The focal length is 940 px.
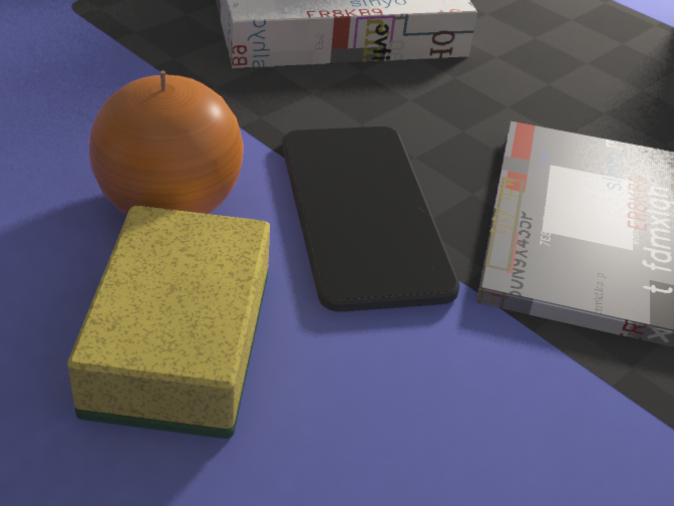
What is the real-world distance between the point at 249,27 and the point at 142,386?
0.988ft

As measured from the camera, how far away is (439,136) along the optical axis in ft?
1.913

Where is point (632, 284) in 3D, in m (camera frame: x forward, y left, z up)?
(0.479, -0.148, -0.016)

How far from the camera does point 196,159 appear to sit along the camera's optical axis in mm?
456

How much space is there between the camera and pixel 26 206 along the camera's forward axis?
0.503 metres

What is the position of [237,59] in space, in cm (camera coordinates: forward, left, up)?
(61.9, 6.6, 12.7)

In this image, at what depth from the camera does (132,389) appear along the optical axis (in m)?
0.383

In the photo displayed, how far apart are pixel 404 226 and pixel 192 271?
0.130 meters

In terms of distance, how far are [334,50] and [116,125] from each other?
0.712 ft

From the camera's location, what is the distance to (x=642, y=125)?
609 mm

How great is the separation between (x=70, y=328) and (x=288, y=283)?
109mm

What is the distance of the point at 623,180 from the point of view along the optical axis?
546 mm

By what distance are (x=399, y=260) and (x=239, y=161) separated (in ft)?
0.317

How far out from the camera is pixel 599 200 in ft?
1.738

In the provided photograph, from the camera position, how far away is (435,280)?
473 millimetres

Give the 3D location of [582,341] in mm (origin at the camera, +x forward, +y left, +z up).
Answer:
(461, -118, -43)

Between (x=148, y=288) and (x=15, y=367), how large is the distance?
2.83 inches

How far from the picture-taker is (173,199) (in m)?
0.462
